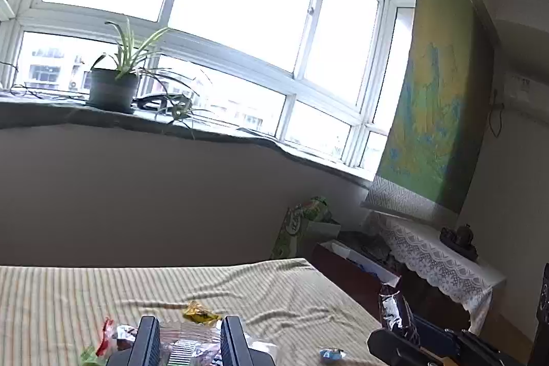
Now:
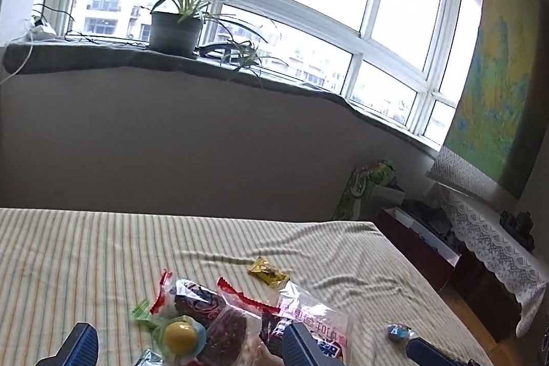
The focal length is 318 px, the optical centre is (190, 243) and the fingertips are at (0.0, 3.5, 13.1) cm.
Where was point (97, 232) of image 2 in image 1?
[45, 287]
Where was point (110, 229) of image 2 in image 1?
[57, 284]
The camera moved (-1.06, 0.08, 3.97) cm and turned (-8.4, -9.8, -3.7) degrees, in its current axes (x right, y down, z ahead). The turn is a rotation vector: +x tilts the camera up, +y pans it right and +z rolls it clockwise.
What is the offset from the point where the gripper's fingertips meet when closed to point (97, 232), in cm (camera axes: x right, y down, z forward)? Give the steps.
Match in image 1: (45, 287)
Lens distortion: too large to triangulate
Depth ≈ 35.2 cm
Right of the camera ≈ -10.6 cm
Down from the camera ≈ -1.3 cm
Offset = (right, down, depth) − fingertips = (-10.6, -1.3, 35.2) − (0.0, 3.5, 13.1) = (-10.6, -4.8, 22.1) cm
Would the fingertips close on that exact spot? no
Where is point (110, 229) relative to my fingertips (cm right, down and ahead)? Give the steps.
Match in image 1: (57, 284)
Lens distortion: small
With the camera's turn undone = (57, 284) rotated by (8.4, 9.8, 3.7) degrees = (117, 230)
Disparity in x = 117 − 110 = 7 px, too small to triangulate
Depth ≈ 36.2 cm
Right of the camera = (x − centre x) × depth ÷ focal length = (110 − 190) × 36.2 ÷ 318 = -9.1 cm
Down from the camera = (y − centre y) × depth ÷ focal length = (229 − 243) × 36.2 ÷ 318 = -1.6 cm
Offset = (right, down, depth) − fingertips = (-9.1, -1.6, 36.2) − (0.0, 3.5, 13.1) = (-9.1, -5.1, 23.1) cm
Would the fingertips close on that exact spot? no
